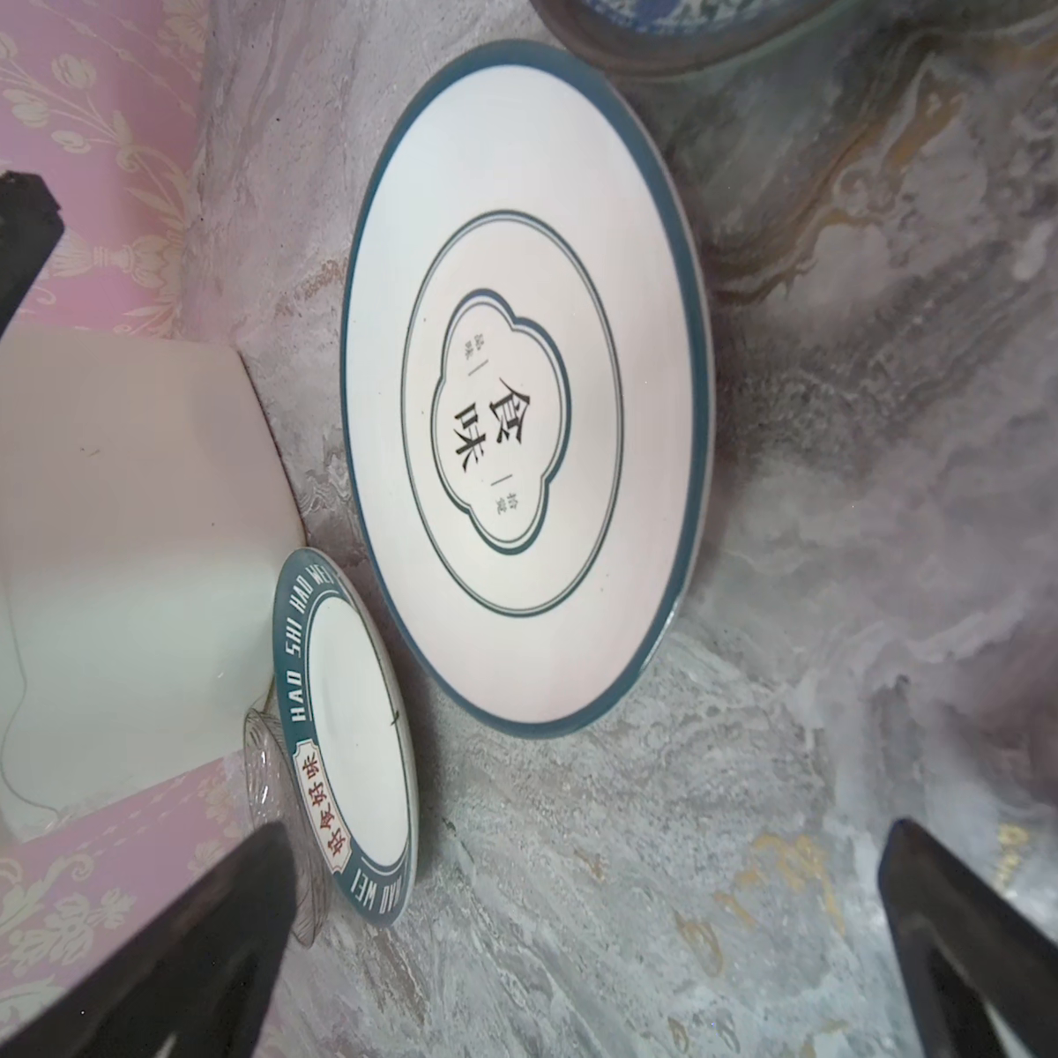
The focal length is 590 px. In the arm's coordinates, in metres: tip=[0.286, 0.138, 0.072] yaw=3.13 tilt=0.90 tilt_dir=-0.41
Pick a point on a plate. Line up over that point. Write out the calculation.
Plate: at (334, 677)
Spot straight below the gripper: (779, 726)
Offset right in the image: about -0.265 m
Offset up in the image: about -0.071 m (measured in the arm's xy plane; from this camera angle, the point appears above the landing spot)
Image right, in the arm's axes = (cos(yaw), sin(yaw)) = (cos(3.13), sin(3.13)) = (-1.000, 0.012)
Image up, in the arm's axes = (-sin(yaw), cos(yaw)) = (-0.012, -1.000)
Move = offset right * image right + offset up * image up = -0.265 * (-1.000, 0.012) + (-0.071) * (-0.012, -1.000) = (0.266, 0.068) m
Goal = tip + move = (0.286, 0.138) + (0.266, 0.068) = (0.552, 0.206) m
Length of the move = sqrt(0.266^2 + 0.068^2) = 0.275 m
Already lined up (within 0.02 m)? 0.275 >= 0.02, so no
